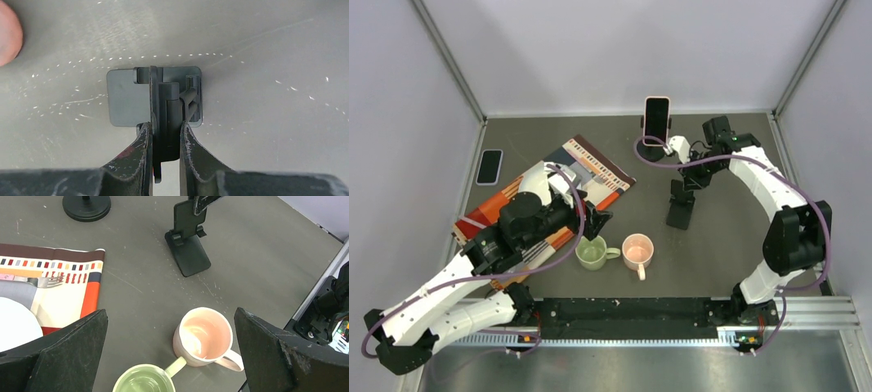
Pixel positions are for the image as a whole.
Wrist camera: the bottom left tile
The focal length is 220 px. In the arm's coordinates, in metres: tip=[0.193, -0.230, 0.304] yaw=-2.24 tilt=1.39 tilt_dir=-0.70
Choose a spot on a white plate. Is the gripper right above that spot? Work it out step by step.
White plate: pixel (5, 331)
Where the gripper would land: (150, 366)
Gap right in the image ≈ -0.247 m
Gap up in the image ≈ 0.061 m
Image right, in the arm's axes = (cos(yaw), sin(yaw)) = (cos(-2.24), sin(-2.24)) = (-0.620, -0.784)
Image up, in the arm's axes = (-sin(yaw), cos(yaw)) = (0.784, -0.620)
Move = gap right · image right + gap up · image up = -0.247 · (-0.620, -0.784) + 0.061 · (0.784, -0.620) = (0.201, 0.156) m
Goal = tip + move = (0.193, -0.230) + (0.201, 0.156) = (0.394, -0.074) m
Distance to move = √(0.201² + 0.156²) = 0.254 m
Lined up (within 0.02 m)? 0.254 ≥ 0.02, so no
